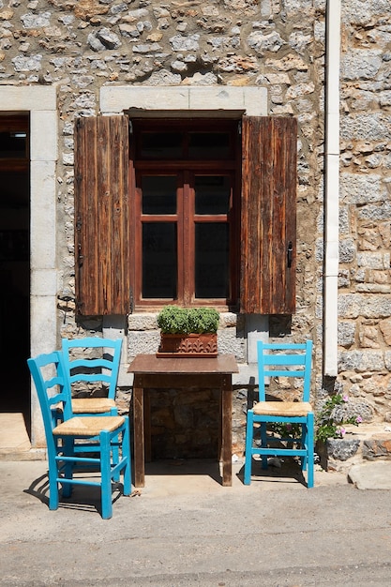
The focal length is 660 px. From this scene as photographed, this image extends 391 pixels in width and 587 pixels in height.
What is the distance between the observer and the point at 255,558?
11.2ft

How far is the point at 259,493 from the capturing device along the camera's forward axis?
443 cm

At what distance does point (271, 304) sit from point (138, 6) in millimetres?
2501

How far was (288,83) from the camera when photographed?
5.07 m

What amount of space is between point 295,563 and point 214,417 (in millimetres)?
1893

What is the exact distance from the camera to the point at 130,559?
3412 mm

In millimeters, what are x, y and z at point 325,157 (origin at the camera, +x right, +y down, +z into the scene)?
(1011, -1058, 5105)

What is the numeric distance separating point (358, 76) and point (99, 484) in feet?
11.8

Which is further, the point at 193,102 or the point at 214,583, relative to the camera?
the point at 193,102

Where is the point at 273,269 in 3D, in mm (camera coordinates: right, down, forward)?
(599, -184, 5066)

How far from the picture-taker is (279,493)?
4422mm

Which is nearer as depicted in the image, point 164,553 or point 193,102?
point 164,553

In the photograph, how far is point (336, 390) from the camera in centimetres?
521

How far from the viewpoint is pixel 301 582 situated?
3.16 metres

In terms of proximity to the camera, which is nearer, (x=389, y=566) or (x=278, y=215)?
(x=389, y=566)

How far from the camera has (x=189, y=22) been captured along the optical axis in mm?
5043

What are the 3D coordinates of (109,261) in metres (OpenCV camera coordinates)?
(-0.66, -0.25, 5.05)

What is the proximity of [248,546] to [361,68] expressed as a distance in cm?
363

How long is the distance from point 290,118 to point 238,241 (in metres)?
1.02

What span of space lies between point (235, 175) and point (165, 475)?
93.9 inches

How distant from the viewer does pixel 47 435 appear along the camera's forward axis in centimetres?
409
